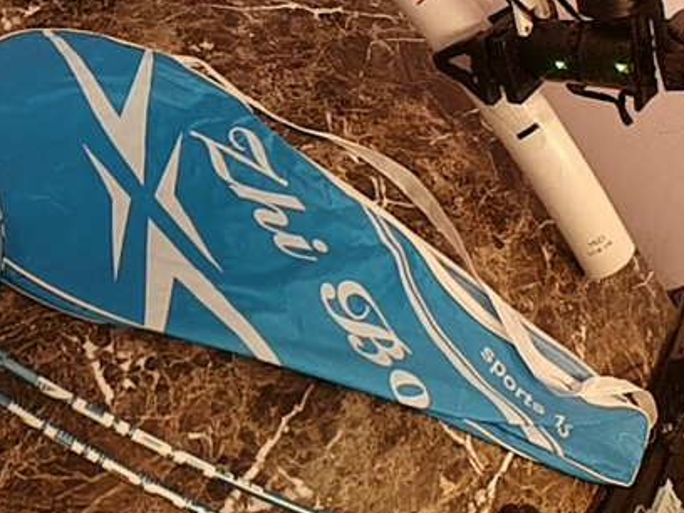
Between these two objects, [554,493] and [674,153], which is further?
[674,153]

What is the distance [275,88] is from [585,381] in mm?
385

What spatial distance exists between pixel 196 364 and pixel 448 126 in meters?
0.41

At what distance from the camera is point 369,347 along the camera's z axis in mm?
389

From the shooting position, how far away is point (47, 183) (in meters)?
0.32

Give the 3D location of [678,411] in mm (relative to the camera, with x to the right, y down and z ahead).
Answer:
(398, 178, 583)

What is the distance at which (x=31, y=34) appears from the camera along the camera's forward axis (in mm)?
357

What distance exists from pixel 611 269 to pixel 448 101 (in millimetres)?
263

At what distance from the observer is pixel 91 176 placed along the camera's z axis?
34.1 centimetres

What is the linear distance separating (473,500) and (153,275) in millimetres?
276

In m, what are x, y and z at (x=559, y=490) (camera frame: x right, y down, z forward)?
(0.190, 0.196, 0.443)

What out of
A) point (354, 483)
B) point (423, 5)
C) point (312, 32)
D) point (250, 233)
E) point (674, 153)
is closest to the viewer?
point (354, 483)

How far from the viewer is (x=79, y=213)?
325 mm

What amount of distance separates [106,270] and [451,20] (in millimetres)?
386

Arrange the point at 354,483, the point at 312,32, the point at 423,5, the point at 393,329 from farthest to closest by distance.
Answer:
the point at 312,32 → the point at 423,5 → the point at 393,329 → the point at 354,483

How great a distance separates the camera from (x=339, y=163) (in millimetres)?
489

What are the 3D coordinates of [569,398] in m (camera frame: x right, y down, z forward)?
(0.199, 0.121, 0.465)

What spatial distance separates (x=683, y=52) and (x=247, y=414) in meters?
0.41

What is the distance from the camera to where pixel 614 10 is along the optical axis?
386 millimetres

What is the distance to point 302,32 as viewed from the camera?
567 mm

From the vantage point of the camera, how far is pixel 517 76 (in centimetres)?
47.8

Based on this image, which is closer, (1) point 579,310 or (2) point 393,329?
(2) point 393,329

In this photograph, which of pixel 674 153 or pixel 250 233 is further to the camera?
pixel 674 153
